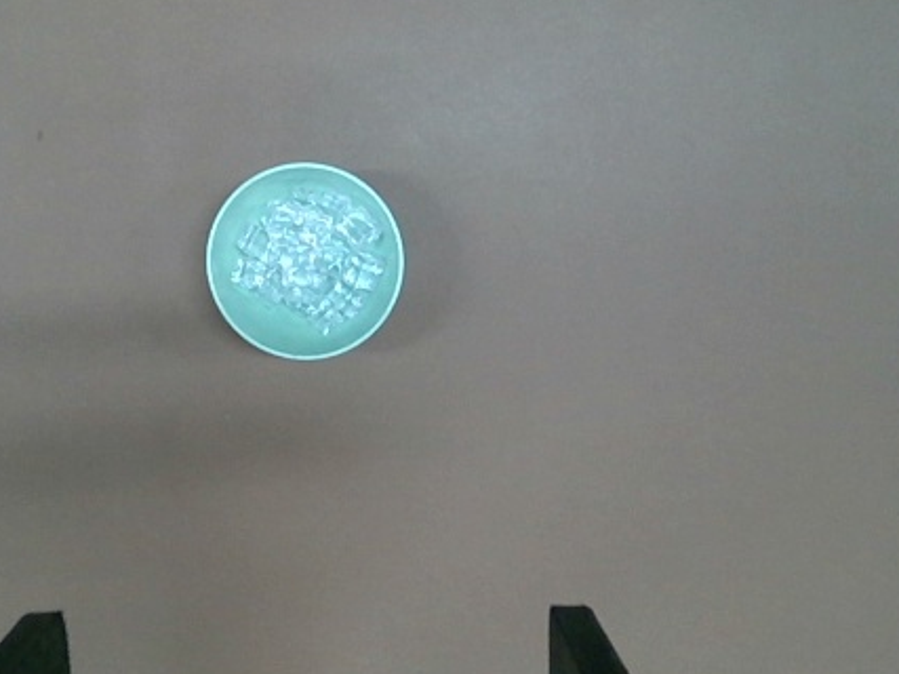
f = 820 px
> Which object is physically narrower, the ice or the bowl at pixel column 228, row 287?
ice
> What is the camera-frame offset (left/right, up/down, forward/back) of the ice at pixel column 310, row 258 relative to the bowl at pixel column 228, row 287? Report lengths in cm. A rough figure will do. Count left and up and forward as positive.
(-6, 2, 0)
